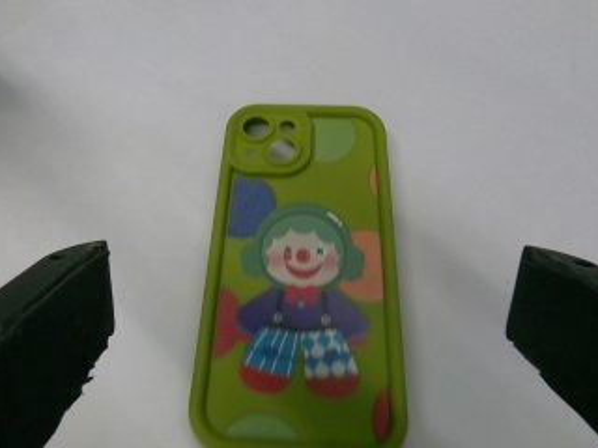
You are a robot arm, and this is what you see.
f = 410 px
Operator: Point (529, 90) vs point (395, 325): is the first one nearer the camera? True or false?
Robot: false
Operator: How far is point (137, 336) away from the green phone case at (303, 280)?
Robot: It's about 7.2 cm.
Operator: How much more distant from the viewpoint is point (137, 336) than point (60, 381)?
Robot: I'd say 9.3 cm.
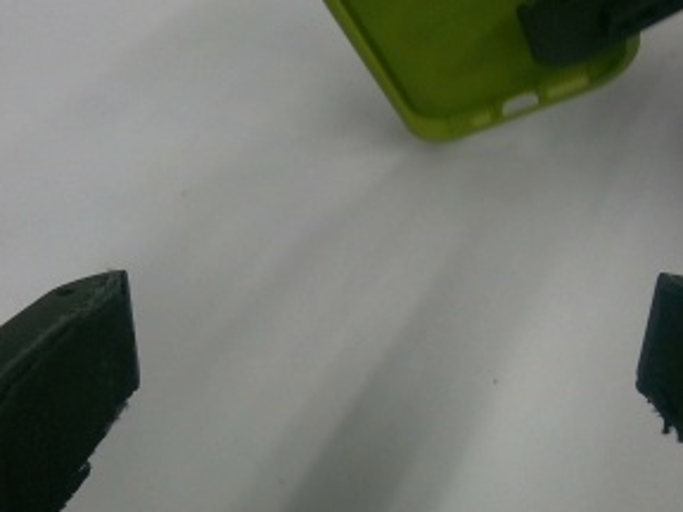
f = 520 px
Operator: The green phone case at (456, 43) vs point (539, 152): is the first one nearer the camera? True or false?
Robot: true
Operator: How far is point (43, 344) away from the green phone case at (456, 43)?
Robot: It's about 14.1 cm.
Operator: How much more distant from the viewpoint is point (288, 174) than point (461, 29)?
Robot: I'd say 3.9 cm.
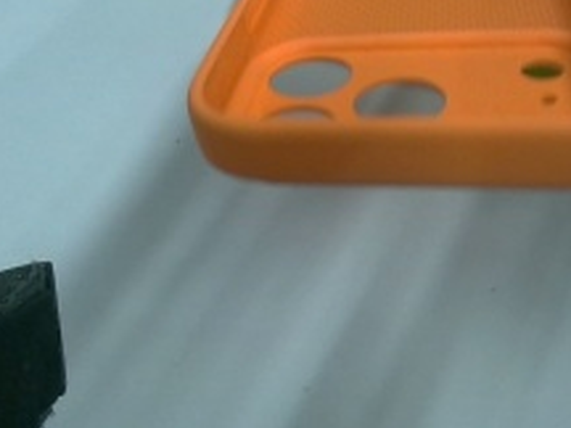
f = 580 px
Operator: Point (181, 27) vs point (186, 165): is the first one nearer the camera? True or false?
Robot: false
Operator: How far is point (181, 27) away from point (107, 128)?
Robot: It's about 5.9 cm.
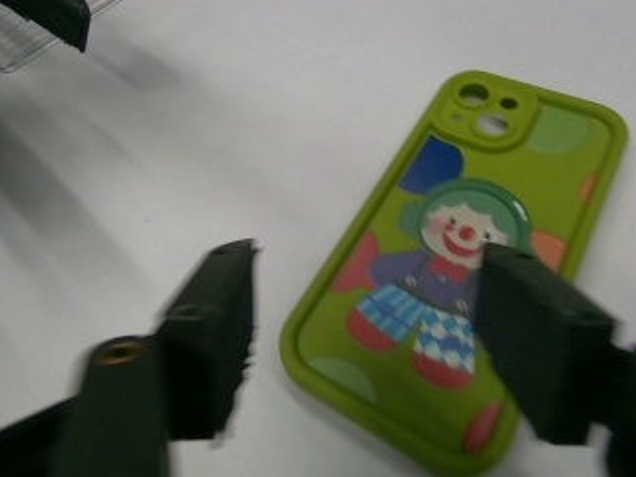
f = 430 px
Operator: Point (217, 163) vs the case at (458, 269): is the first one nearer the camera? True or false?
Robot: false
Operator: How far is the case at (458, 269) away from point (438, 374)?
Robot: It's about 3.7 cm.
